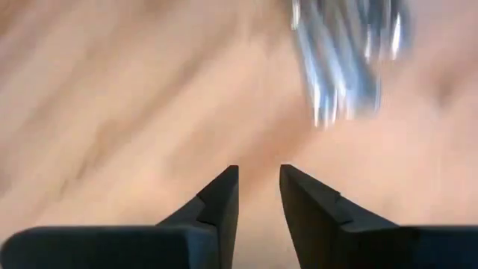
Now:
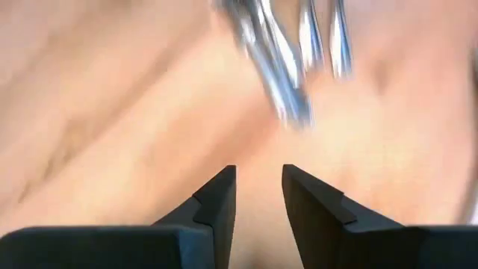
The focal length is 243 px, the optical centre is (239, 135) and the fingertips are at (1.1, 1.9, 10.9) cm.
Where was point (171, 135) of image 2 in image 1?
[196, 140]
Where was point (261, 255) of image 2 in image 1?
out of view
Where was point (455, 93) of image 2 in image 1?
out of view
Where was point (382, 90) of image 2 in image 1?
[442, 103]
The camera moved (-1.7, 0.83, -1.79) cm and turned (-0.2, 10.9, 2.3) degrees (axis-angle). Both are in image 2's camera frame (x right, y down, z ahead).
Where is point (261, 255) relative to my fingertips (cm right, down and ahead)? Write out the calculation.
Same point in image 1: out of view, so can't triangulate
Depth ~ 20.3 cm
Right of the camera = (x - centre x) * depth / focal length = (261 - 239) * 20.3 / 243 = 1.8 cm
Down from the camera = (y - centre y) * depth / focal length = (255 - 135) * 20.3 / 243 = 10.0 cm
Offset = (right, down, depth) - fingertips = (1.8, 10.0, 20.3) - (1.1, 1.9, 10.9) = (0.7, 8.1, 9.4) cm
Between the fingers? no
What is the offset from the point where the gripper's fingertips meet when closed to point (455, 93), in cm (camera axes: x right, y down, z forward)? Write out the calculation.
Same point in image 1: out of view, so can't triangulate
Depth ~ 22.9 cm
Right of the camera ~ 20.7 cm
Down from the camera ~ -4.0 cm
Offset = (right, down, depth) - fingertips = (20.7, -4.0, 22.9) - (1.1, 1.9, 10.9) = (19.6, -5.9, 12.0) cm
Between the fingers? no
